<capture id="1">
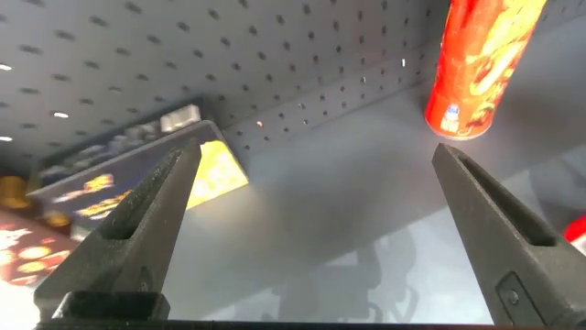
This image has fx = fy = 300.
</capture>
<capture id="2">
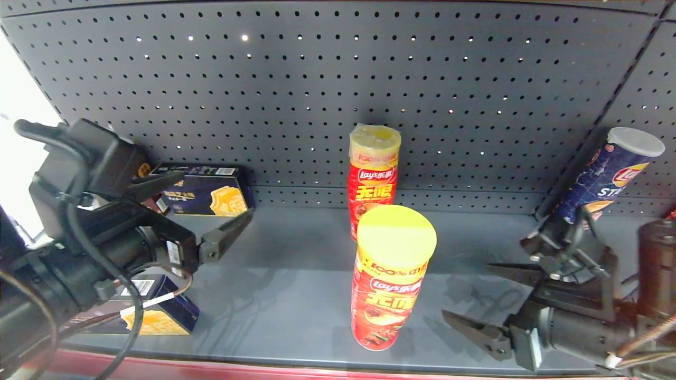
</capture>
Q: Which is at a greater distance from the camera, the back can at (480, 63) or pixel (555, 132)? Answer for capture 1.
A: pixel (555, 132)
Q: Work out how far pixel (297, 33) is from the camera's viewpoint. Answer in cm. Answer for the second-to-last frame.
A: 26.8
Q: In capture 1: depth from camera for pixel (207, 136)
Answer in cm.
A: 26.6
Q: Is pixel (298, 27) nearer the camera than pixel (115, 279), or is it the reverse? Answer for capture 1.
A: pixel (115, 279)
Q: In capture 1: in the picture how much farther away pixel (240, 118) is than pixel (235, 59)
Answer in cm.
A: 5.2
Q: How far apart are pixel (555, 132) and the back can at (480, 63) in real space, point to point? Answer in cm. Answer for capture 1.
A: 14.0
